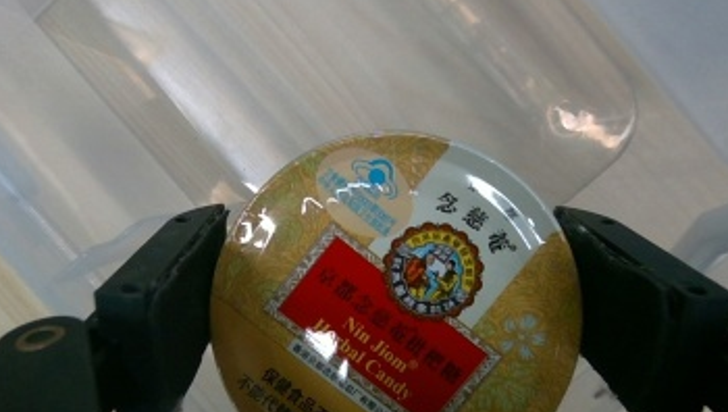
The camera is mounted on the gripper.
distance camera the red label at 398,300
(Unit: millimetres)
About 72 mm from the camera.
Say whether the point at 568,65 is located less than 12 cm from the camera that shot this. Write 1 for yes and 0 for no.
0
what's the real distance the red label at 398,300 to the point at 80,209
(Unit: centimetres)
That's roughly 18.3 cm.
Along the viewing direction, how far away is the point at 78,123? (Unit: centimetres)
19.5 cm from the camera.
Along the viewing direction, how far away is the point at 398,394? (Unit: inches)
Somewhere near 2.9 in.
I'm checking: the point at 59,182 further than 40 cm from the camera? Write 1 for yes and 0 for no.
0
